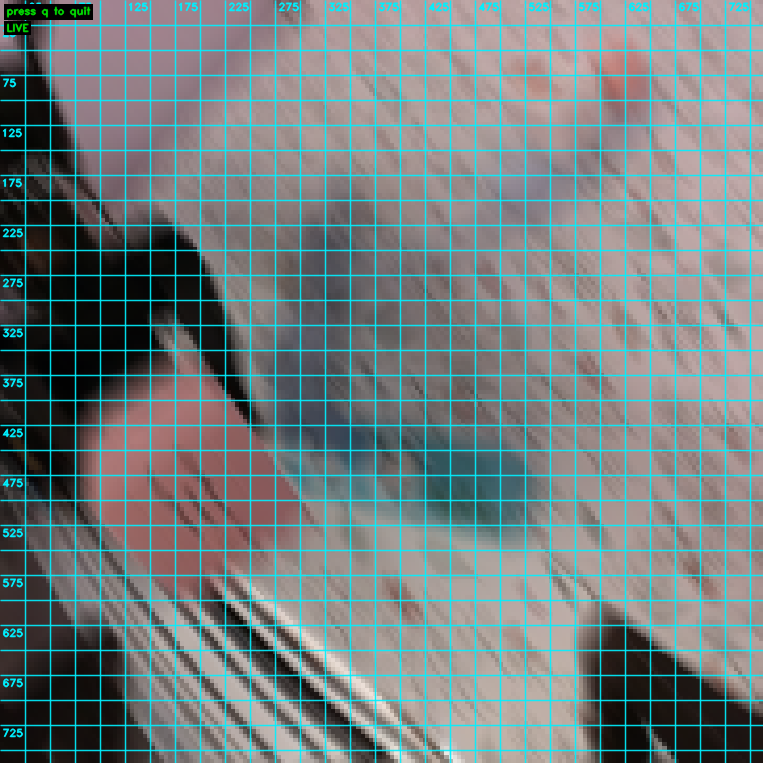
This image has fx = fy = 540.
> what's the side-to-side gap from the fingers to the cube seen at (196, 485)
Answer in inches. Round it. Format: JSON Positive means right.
{"right_in": -2}
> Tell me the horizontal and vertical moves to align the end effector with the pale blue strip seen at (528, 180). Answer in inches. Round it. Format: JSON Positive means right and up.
{"right_in": 5, "up_in": 3}
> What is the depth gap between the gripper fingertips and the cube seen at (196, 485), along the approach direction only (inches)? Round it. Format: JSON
{"answer_in": 3}
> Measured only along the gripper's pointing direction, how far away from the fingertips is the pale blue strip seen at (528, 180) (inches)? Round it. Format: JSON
{"answer_in": 13}
